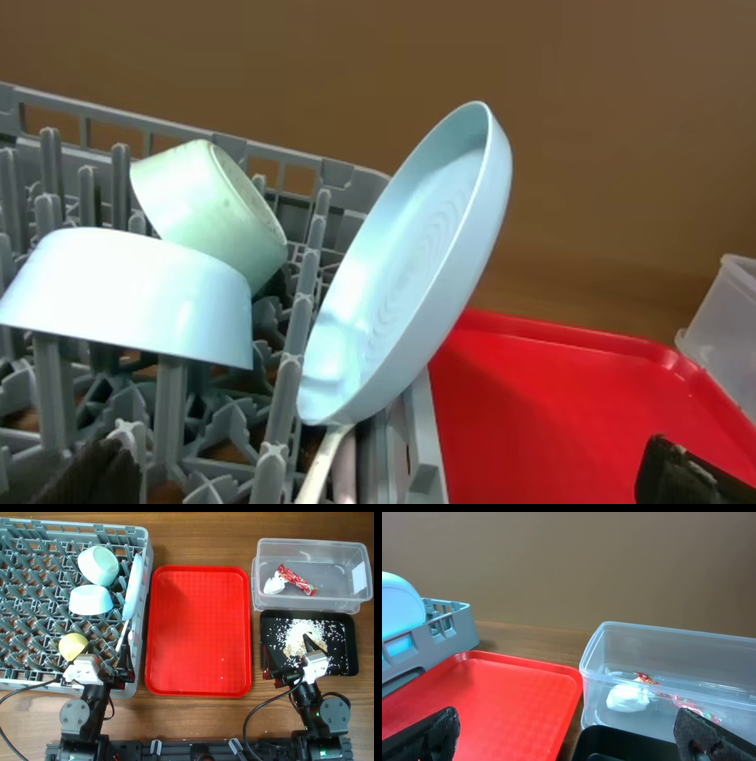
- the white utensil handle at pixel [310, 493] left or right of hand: left
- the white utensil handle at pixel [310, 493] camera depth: 23.3 cm
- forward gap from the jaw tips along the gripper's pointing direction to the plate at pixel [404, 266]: 21.1 cm
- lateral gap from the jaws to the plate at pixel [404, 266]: right: 1.0 cm
